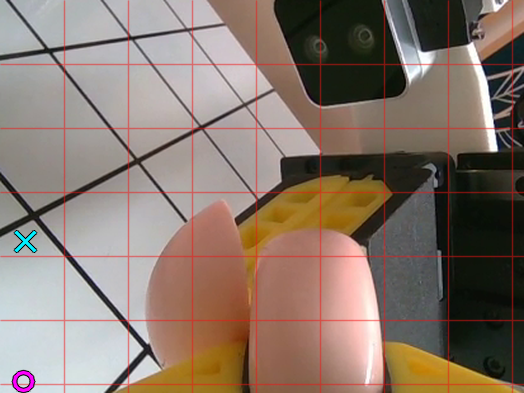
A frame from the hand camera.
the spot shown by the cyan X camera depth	281 millimetres
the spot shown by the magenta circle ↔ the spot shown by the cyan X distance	74 millimetres
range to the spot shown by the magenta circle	243 millimetres
